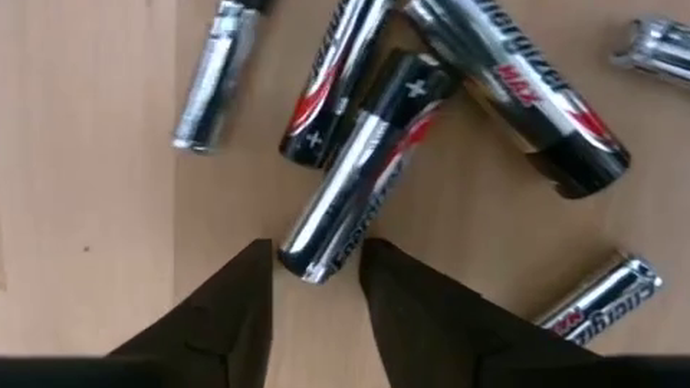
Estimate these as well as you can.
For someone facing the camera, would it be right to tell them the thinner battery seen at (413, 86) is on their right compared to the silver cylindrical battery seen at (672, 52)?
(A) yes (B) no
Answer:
(A) yes
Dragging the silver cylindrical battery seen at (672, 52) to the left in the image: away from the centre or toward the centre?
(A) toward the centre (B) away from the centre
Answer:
(A) toward the centre
